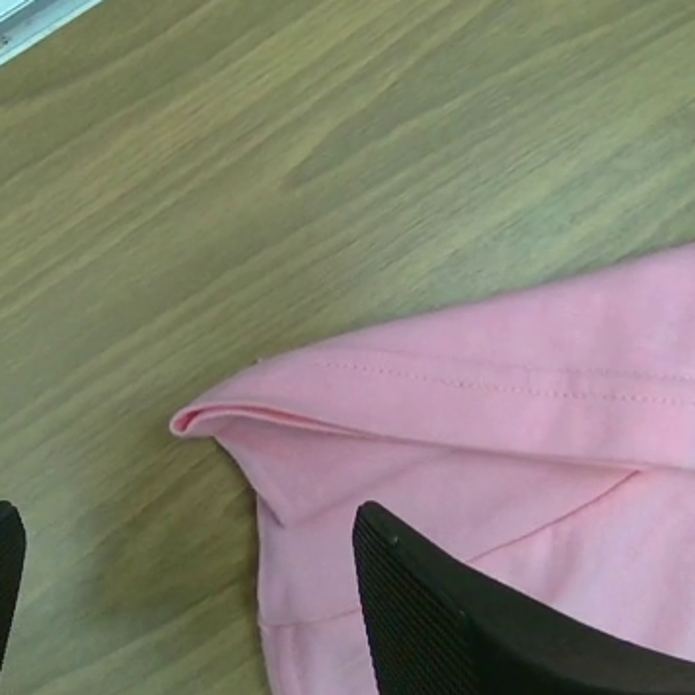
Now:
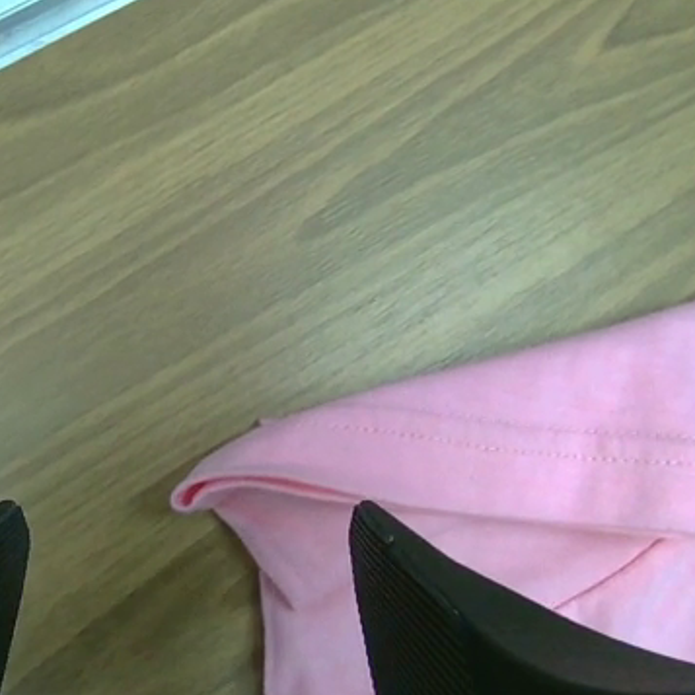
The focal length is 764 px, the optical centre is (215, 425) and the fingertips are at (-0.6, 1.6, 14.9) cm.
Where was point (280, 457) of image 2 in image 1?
[267, 390]
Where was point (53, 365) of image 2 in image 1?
[72, 310]
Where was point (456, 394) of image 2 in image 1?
[432, 334]
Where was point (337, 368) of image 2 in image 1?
[322, 305]
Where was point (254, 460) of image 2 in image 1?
[242, 391]
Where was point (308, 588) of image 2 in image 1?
[295, 508]
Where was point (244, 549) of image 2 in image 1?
[240, 471]
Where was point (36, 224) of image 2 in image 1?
[52, 190]
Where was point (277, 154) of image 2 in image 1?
[262, 112]
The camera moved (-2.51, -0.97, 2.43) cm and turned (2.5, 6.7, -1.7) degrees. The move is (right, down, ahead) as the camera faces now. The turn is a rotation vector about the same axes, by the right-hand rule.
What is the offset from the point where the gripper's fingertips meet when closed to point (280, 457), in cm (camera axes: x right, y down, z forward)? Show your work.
In image 1: (267, 390)
Lens distortion: small
Without the rotation = (267, 390) rotated by (-2.5, -6.7, 1.7) degrees = (178, 424)
Shift in x = 178 - 280 = -102 px
Pixels from centre = 178 - 215 = -37 px
Depth = (focal length * move right - pixels from centre * move ahead) / shift = (764 * (-2.51) - (-37) * 2.43) / (-102) = (-1917.64 - (-89.91)) / (-102) = -1827.73 / (-102) = 17.9 cm
Right of the camera = (x - centre x) * depth / focal length = (280 - 215) * 17.9 / 764 = 1.5 cm
Down from the camera = (y - centre y) * depth / focal length = (457 - 425) * 17.9 / 764 = 0.7 cm
From the fingertips = (right, down, depth) - fingertips = (1.5, 0.7, 17.9) - (-0.6, 1.6, 14.9) = (2.1, -0.9, 3.0) cm
Would the fingertips close on that exact spot? no
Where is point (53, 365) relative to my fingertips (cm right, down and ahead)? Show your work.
In image 1: (72, 310)
Lens distortion: small
Without the rotation = (72, 310) rotated by (-2.5, -6.7, 1.7) degrees = (-19, 335)
Shift in x = -19 - 53 = -72 px
Pixels from centre = -19 - 215 = -234 px
Depth = (focal length * move right - pixels from centre * move ahead) / shift = (764 * (-2.51) - (-234) * 2.43) / (-72) = (-1917.64 - (-568.62)) / (-72) = -1349.02 / (-72) = 18.7 cm
Right of the camera = (x - centre x) * depth / focal length = (53 - 215) * 18.7 / 764 = -4.0 cm
Down from the camera = (y - centre y) * depth / focal length = (365 - 425) * 18.7 / 764 = -1.5 cm
From the fingertips = (right, down, depth) - fingertips = (-4.0, -1.5, 18.7) - (-0.6, 1.6, 14.9) = (-3.4, -3.1, 3.8) cm
Would the fingertips close on that exact spot? no
